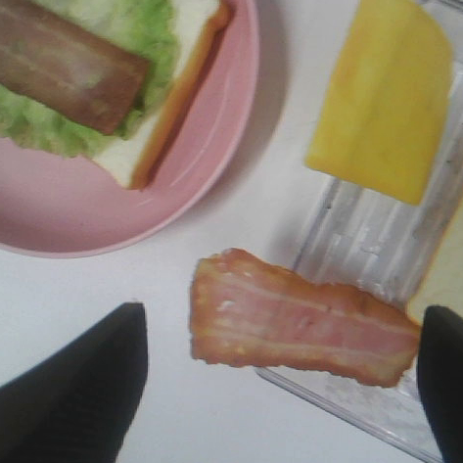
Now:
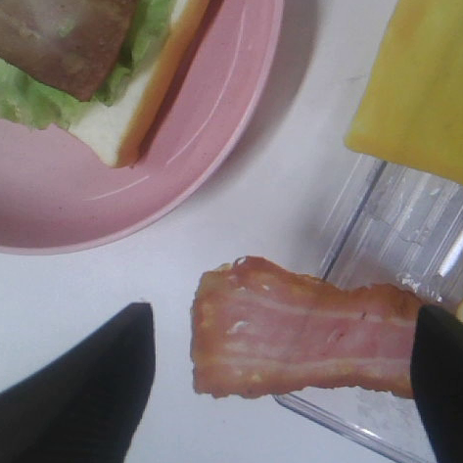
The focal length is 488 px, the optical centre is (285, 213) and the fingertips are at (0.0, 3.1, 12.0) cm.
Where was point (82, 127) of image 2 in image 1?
[104, 157]
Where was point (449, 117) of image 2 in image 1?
[385, 147]
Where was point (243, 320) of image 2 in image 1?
[230, 300]
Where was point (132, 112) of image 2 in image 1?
[144, 145]
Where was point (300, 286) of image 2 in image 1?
[274, 275]
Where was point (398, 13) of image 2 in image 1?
[337, 69]
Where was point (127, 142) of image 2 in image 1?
[139, 169]
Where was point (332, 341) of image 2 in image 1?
[303, 327]
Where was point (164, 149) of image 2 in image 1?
[168, 175]
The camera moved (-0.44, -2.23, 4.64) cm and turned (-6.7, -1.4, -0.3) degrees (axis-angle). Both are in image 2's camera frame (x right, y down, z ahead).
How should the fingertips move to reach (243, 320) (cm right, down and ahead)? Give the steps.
Same point in image 1: (230, 300)
Lens distortion: small
Without the rotation = (230, 300) rotated by (6.7, 1.4, 0.3) degrees = (242, 242)
Disparity in y = 242 - 320 = -78 px
Pixels from centre = 242 - 213 = 29 px
Depth = (focal length · move down - pixels from centre · move ahead) / disparity = (488 · (-2.23) - 29 · 4.64) / (-78) = (-1088.24 - 134.56) / (-78) = -1222.8 / (-78) = 15.7 cm
Right of the camera = (x - centre x) · depth / focal length = (243 - 285) · 15.7 / 488 = -1.4 cm
Down from the camera = (y - centre y) · depth / focal length = (320 - 213) · 15.7 / 488 = 3.4 cm
From the fingertips = (right, down, depth) - fingertips = (-1.4, 3.4, 15.7) - (0.0, 3.1, 12.0) = (-1.4, 0.3, 3.7) cm
If I closed now, would that point be between the fingertips? no
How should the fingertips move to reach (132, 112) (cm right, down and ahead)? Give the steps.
Same point in image 1: (144, 145)
Lens distortion: small
Without the rotation = (144, 145) rotated by (6.7, 1.4, 0.3) degrees = (154, 86)
Disparity in y = 86 - 112 = -26 px
Pixels from centre = 86 - 213 = -127 px
Depth = (focal length · move down - pixels from centre · move ahead) / disparity = (488 · (-2.23) - (-127) · 4.64) / (-26) = (-1088.24 - (-589.28)) / (-26) = -498.96 / (-26) = 19.2 cm
Right of the camera = (x - centre x) · depth / focal length = (132 - 285) · 19.2 / 488 = -6.0 cm
Down from the camera = (y - centre y) · depth / focal length = (112 - 213) · 19.2 / 488 = -4.0 cm
From the fingertips = (right, down, depth) - fingertips = (-6.0, -4.0, 19.2) - (0.0, 3.1, 12.0) = (-6.0, -7.1, 7.2) cm
If I closed now, would that point be between the fingertips? no
